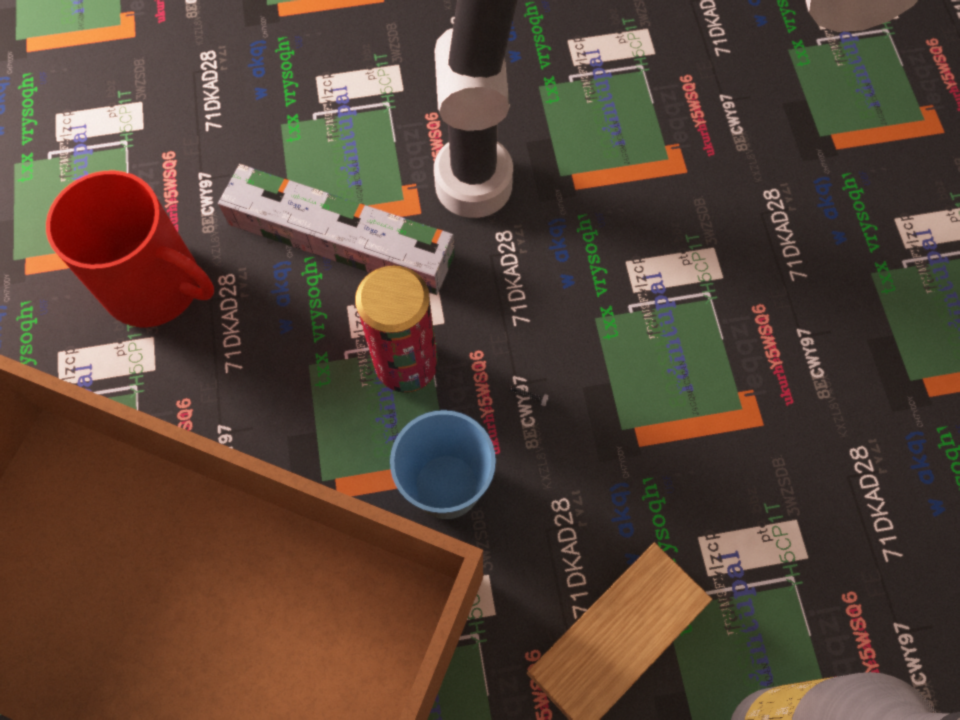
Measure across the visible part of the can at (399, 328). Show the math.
Actual size ≈ 4.9 cm
Endpoints: (366, 337), (432, 320)
Size in the image = sqrt((432 - 366)^2 + (337 - 320)^2) = 68 px
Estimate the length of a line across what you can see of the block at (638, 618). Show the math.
Actual size ≈ 13.5 cm
Endpoints: (555, 704), (684, 572)
Size in the image = sqrt((684 - 555)^2 + (704 - 572)^2) = 185 px
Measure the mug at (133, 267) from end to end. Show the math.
Actual size ≈ 13.6 cm
Endpoints: (77, 180), (168, 321)
Size in the image = sqrt((168 - 77)^2 + (321 - 180)^2) = 168 px
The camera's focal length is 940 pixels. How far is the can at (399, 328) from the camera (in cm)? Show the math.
Distance = focal length * actual size / size in the image = 940 * 4.9 / 68 = 67.7 cm
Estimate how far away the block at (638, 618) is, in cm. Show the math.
Distance = focal length * actual size / size in the image = 940 * 13.5 / 185 = 68.6 cm
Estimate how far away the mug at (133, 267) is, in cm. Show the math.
Distance = focal length * actual size / size in the image = 940 * 13.6 / 168 = 76.1 cm
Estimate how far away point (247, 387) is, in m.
0.788
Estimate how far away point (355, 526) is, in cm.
68.2
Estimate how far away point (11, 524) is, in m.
0.743
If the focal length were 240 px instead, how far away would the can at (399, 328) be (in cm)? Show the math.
Distance = focal length * actual size / size in the image = 240 * 4.9 / 68 = 17.3 cm
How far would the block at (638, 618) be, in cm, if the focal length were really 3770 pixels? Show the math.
Distance = focal length * actual size / size in the image = 3770 * 13.5 / 185 = 275.1 cm
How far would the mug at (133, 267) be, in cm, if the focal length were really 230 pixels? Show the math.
Distance = focal length * actual size / size in the image = 230 * 13.6 / 168 = 18.6 cm
